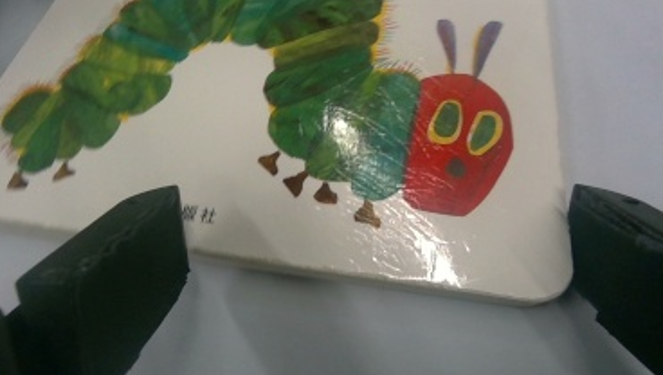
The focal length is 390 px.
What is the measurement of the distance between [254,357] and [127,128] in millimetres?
72

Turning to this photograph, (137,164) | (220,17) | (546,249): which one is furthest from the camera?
(220,17)

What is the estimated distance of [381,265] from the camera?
8.5cm

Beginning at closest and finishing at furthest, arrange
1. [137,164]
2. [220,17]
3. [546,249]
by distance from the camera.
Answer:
[546,249] < [137,164] < [220,17]

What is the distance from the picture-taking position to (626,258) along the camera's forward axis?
0.225 feet

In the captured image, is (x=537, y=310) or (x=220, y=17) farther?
(x=220, y=17)

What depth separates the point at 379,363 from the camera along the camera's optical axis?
9.4 cm

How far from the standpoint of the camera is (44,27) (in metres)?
0.145

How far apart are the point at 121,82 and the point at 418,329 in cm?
11.3

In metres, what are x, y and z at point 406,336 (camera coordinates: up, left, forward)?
(-0.036, -0.018, 0.096)

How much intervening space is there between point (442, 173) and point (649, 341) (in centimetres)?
4.8

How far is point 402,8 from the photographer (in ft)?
0.383

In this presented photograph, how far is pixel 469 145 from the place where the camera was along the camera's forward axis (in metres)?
0.093

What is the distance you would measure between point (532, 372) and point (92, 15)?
0.179 m

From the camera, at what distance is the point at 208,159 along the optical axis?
101 mm

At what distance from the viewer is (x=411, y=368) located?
0.093 meters

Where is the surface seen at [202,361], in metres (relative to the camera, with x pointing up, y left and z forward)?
(-0.044, 0.033, 0.101)

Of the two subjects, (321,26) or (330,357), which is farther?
(321,26)

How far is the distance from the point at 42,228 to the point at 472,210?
0.108 metres

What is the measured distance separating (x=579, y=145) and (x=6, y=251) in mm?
172

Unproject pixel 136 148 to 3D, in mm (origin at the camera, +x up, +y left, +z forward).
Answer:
(11, 53, 106)

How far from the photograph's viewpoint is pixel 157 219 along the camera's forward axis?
76mm
